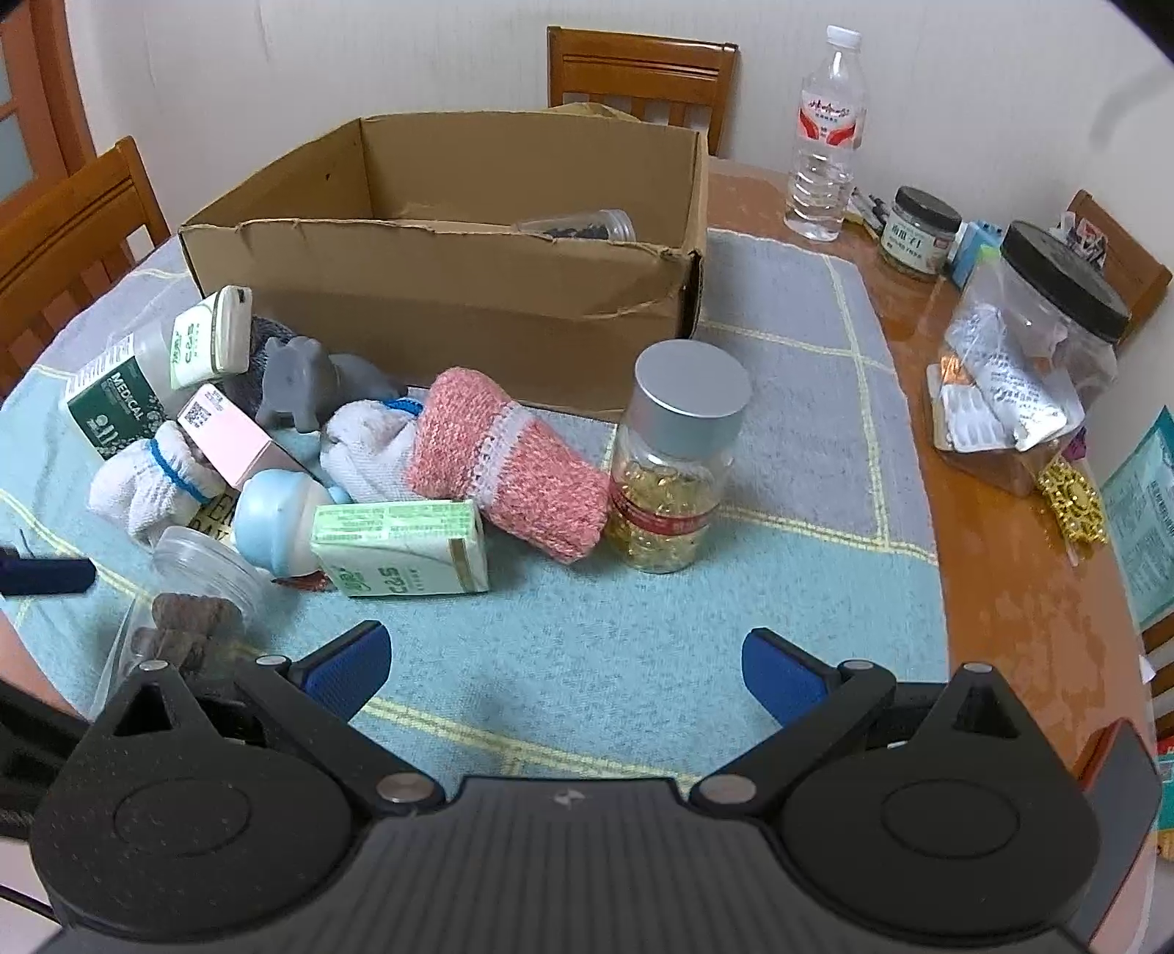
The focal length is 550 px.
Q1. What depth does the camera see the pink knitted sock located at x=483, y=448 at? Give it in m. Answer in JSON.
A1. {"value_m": 0.198}

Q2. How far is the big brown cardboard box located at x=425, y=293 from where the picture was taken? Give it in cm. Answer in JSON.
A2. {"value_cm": 23.7}

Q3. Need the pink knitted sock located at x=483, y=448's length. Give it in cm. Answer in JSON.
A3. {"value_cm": 7.9}

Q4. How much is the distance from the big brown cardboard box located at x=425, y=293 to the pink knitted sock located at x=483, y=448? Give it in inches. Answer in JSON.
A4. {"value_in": 3.7}

